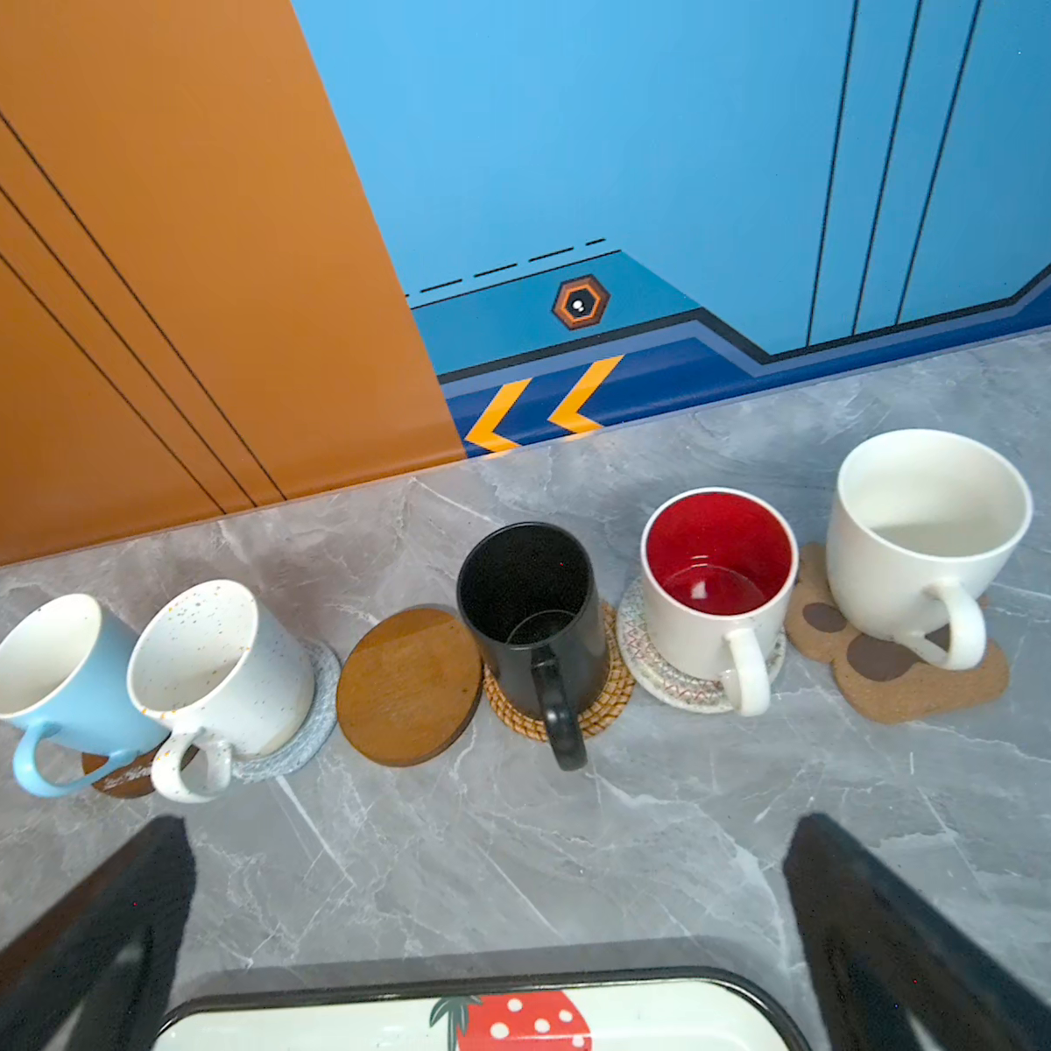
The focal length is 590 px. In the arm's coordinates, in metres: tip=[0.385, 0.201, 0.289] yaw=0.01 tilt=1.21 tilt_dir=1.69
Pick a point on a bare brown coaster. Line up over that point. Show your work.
Bare brown coaster: pixel (409, 686)
Going straight down, the gripper lands at: (642, 991)
Gap right in the image ≈ -0.136 m
Gap up in the image ≈ 0.167 m
Image right, in the arm's axes = (cos(yaw), sin(yaw)) = (cos(0.01), sin(0.01)) = (1.000, 0.010)
Image up, in the arm's axes = (-sin(yaw), cos(yaw)) = (-0.010, 1.000)
Move = gap right × image right + gap up × image up = -0.136 × (1.000, 0.010) + 0.167 × (-0.010, 1.000) = (-0.138, 0.166) m
Target = tip + move = (0.385, 0.201) + (-0.138, 0.166) = (0.247, 0.367) m
Length of the move = √((-0.138)² + 0.166²) = 0.216 m
Lined up to begin with (within 0.02 m)? 0.216 ≥ 0.02, so no
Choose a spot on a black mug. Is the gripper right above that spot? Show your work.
Black mug: pixel (536, 610)
Going straight down, the gripper lands at: (642, 991)
Gap right in the image ≈ -0.039 m
Gap up in the image ≈ 0.201 m
Image right, in the arm's axes = (cos(yaw), sin(yaw)) = (cos(0.01), sin(0.01)) = (1.000, 0.010)
Image up, in the arm's axes = (-sin(yaw), cos(yaw)) = (-0.010, 1.000)
Move = gap right × image right + gap up × image up = -0.039 × (1.000, 0.010) + 0.201 × (-0.010, 1.000) = (-0.041, 0.201) m
Target = tip + move = (0.385, 0.201) + (-0.041, 0.201) = (0.344, 0.402) m
Length of the move = √((-0.041)² + 0.201²) = 0.205 m
Lined up (within 0.02 m)? 0.205 ≥ 0.02, so no
